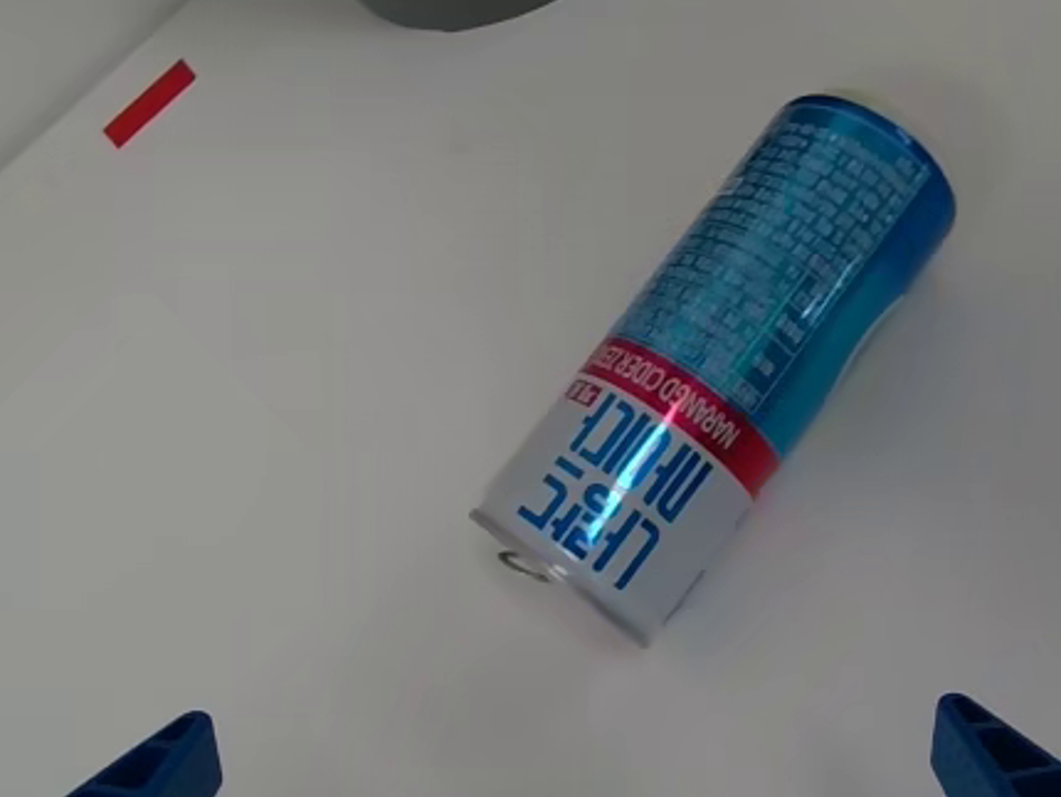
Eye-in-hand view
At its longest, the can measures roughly 129 mm.
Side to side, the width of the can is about 50 mm.
